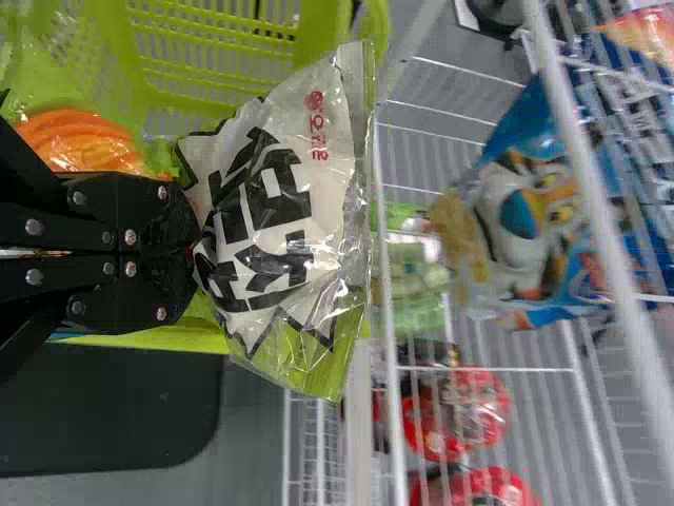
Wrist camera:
Based on this photo, what's the distance between the spot at (442, 364) and the spot at (509, 157)?
(1) 63.3cm
(2) 36.1cm

2

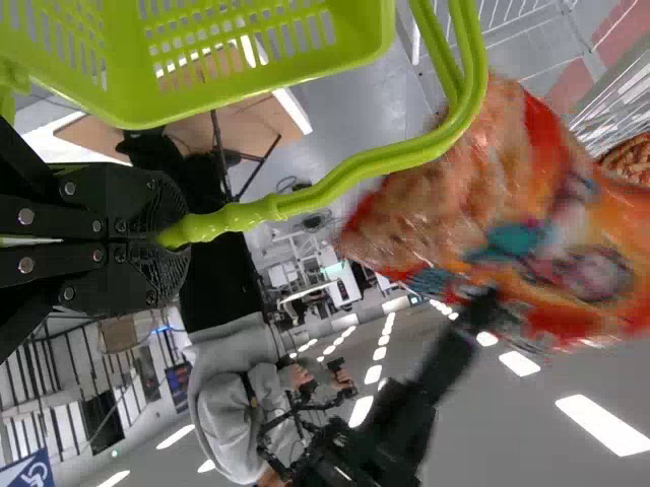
Based on this photo, what's the distance between the spot at (245, 404) and the spot at (240, 408)?
(1) 1.3cm
(2) 4.1cm
(3) 0.7cm
(4) 2.3cm

4

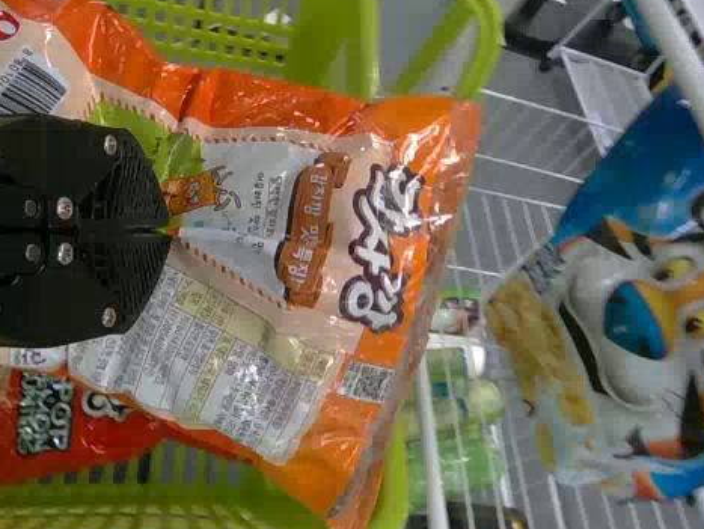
Based on this photo, what's the distance between the spot at (525, 89) and the spot at (74, 149)?
(1) 903.1cm
(2) 97.7cm
(3) 430.3cm
(4) 205.0cm

4

